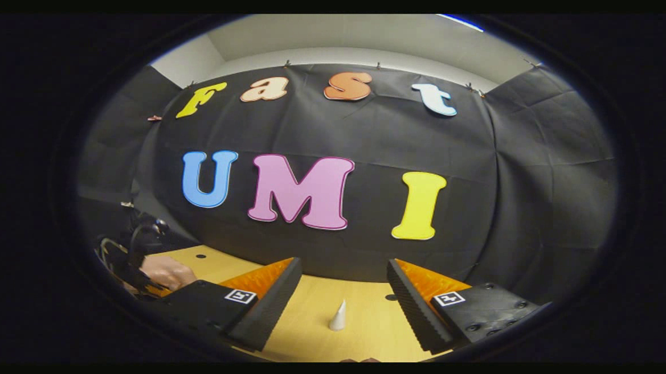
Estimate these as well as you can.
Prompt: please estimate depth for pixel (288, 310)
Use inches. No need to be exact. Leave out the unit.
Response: 15

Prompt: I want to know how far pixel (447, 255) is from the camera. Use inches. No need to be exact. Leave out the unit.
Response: 21

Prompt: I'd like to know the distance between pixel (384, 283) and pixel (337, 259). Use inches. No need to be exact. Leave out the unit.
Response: 10

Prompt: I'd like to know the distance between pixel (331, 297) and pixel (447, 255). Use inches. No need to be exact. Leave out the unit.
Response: 20

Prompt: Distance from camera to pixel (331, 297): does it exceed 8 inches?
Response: Yes.

